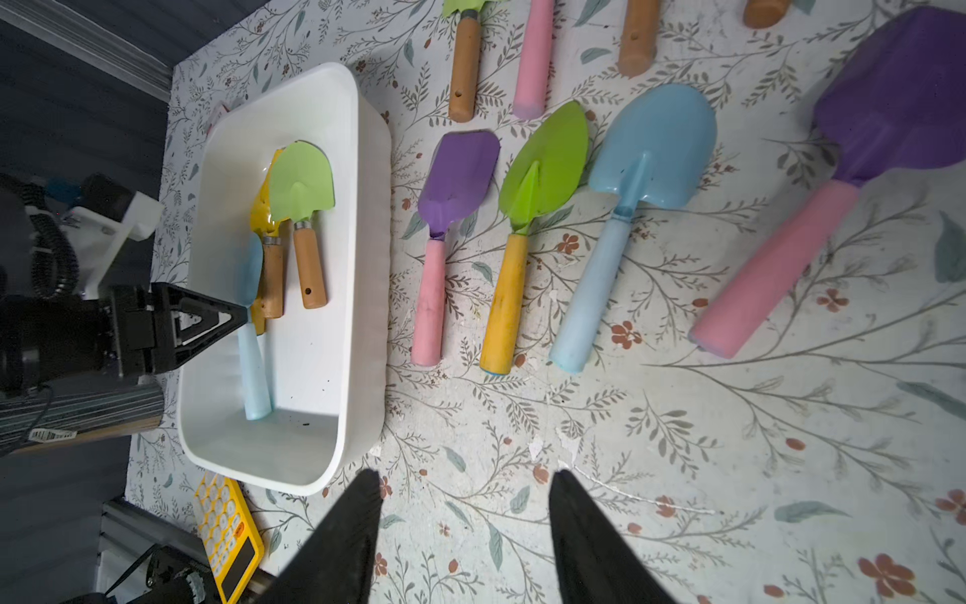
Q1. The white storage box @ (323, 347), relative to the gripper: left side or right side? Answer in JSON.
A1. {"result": "left"}

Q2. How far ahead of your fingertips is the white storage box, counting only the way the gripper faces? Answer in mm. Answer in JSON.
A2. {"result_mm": 242}

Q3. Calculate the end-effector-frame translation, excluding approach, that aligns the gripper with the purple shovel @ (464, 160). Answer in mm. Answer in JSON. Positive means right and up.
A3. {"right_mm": -5, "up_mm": 55}

